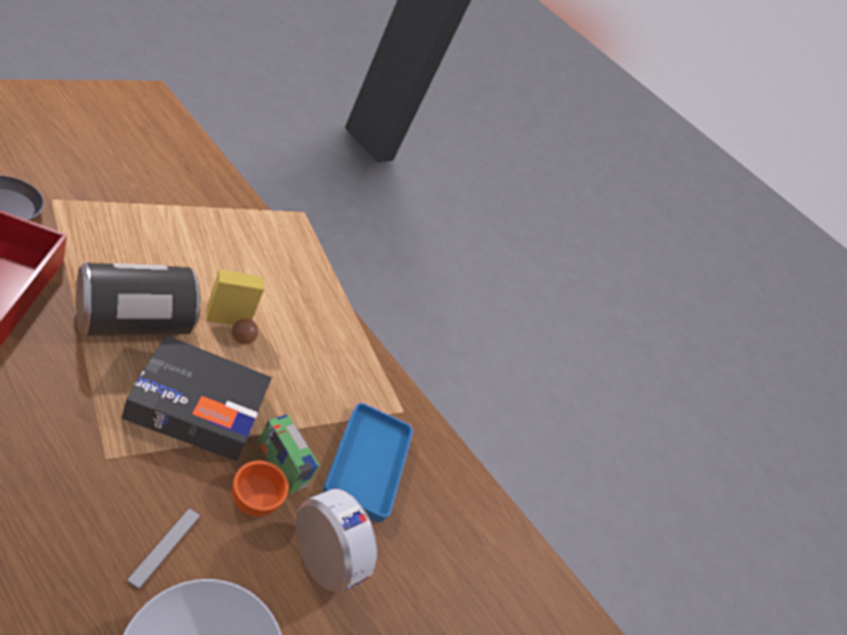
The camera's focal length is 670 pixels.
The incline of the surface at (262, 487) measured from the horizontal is 0°.
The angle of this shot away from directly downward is 52°.
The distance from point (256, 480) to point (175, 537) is 93 mm.
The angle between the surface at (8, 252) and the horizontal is 0°.
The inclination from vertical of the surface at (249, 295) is 0°.
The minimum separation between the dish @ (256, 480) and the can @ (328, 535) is 20 mm.
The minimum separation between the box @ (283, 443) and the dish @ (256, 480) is 5 mm.
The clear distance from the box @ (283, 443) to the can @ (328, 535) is 30 mm.
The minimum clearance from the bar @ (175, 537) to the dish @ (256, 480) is 33 mm.
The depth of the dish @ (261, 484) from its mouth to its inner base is 18 mm.
